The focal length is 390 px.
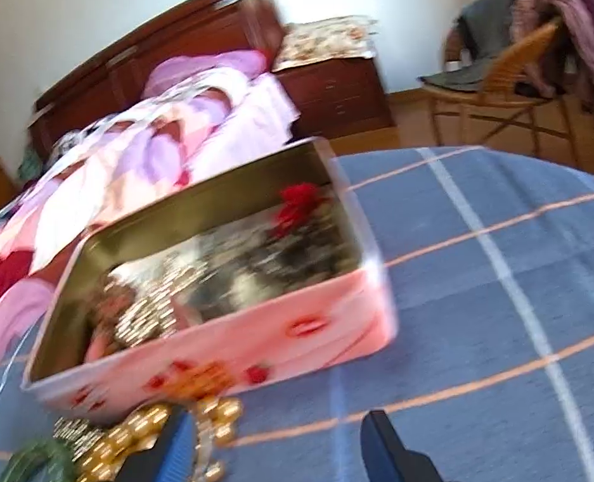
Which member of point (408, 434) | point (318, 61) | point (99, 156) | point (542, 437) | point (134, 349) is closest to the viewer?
point (542, 437)

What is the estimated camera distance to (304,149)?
0.265 metres

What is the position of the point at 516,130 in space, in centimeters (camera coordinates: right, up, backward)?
(97.8, 54.5, -151.0)

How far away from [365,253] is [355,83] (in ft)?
6.432

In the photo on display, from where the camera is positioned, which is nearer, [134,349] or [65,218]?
[134,349]

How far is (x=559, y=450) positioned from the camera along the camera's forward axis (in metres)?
0.098

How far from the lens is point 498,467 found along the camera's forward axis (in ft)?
0.341

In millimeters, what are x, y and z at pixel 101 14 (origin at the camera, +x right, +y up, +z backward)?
(-1239, 1615, -2069)

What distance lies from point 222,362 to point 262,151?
55.22 inches

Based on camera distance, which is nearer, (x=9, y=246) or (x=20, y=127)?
(x=9, y=246)

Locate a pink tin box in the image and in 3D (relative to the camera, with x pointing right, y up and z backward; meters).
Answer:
(258,344), at (-0.016, -0.043, -0.157)

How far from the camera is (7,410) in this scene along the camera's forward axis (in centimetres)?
21.3

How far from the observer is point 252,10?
74.57 inches

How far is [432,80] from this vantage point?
1121mm

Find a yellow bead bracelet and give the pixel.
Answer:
(137, 439)

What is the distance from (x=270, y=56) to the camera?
199.5 centimetres

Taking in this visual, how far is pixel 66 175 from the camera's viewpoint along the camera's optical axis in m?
1.108

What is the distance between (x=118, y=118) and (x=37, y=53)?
4.856ft

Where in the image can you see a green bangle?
(33, 468)

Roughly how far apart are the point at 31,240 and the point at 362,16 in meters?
2.018
